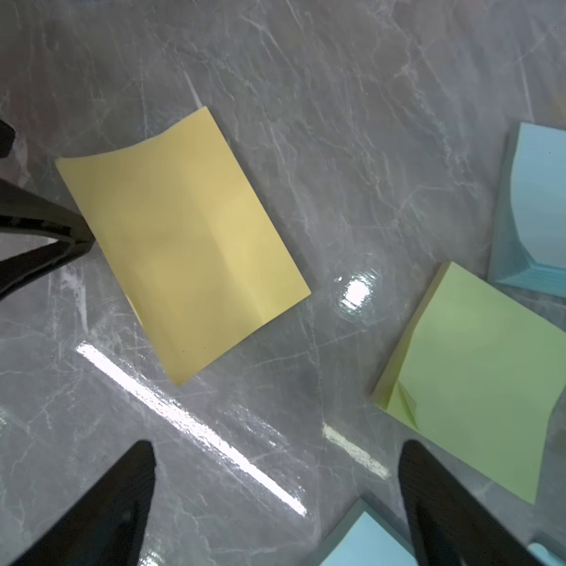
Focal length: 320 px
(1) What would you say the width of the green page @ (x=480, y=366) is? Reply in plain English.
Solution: The true width of the green page @ (x=480, y=366) is 7.9 centimeters.
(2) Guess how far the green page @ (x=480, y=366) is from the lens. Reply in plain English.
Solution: Looking through the camera, the green page @ (x=480, y=366) is about 15.4 centimeters away.
